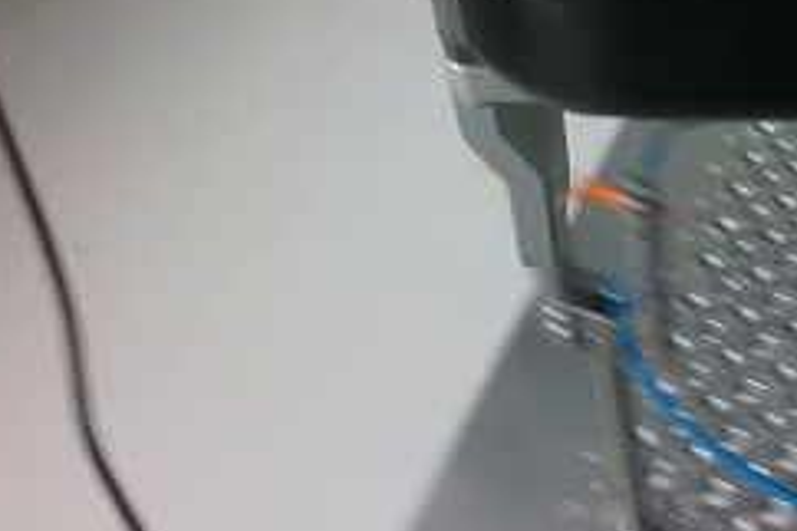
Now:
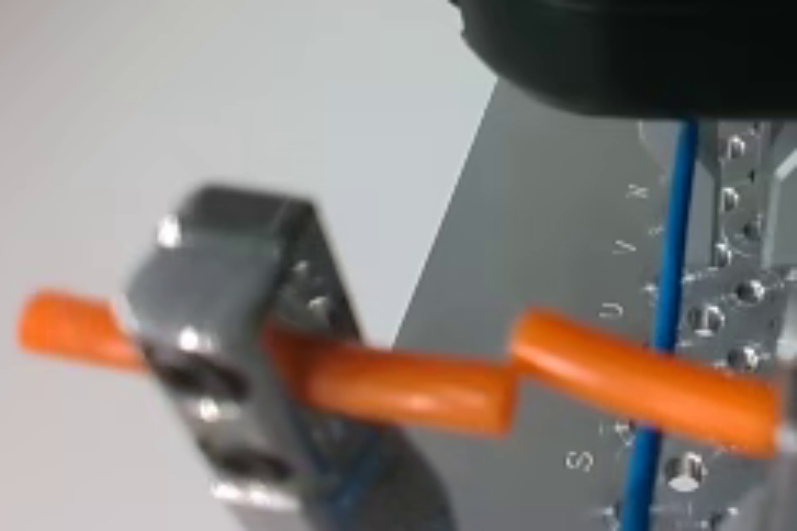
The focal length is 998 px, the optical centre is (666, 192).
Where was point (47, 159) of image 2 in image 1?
[368, 107]
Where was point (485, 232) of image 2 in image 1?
[617, 181]
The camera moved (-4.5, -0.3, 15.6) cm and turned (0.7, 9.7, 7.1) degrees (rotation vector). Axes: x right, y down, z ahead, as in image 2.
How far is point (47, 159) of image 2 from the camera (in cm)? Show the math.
In image 1: (368, 107)
Lens distortion: small
With the camera's turn undone = (368, 107) rotated by (-0.7, -9.7, -7.1) degrees = (165, 165)
Parallax in x = 165 - 47 = 118 px
Pixels from centre = 165 - 666 = -501 px
Depth = (focal length · move right - pixels from centre · move ahead) / parallax = (998 · (-4.5) - (-501) · 15.6) / 118 = (-4491 - (-7815.6)) / 118 = 3324.6 / 118 = 28.2 cm
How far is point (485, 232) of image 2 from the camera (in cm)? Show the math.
In image 1: (617, 181)
Lens distortion: small
With the camera's turn undone = (617, 181) rotated by (-0.7, -9.7, -7.1) degrees = (445, 210)
Parallax in x = 445 - 485 = -40 px
Pixels from centre = 445 - 666 = -221 px
Depth = (focal length · move right - pixels from centre · move ahead) / parallax = (998 · (-4.5) - (-221) · 15.6) / (-40) = (-4491 - (-3447.6)) / (-40) = -1043.4 / (-40) = 26.1 cm
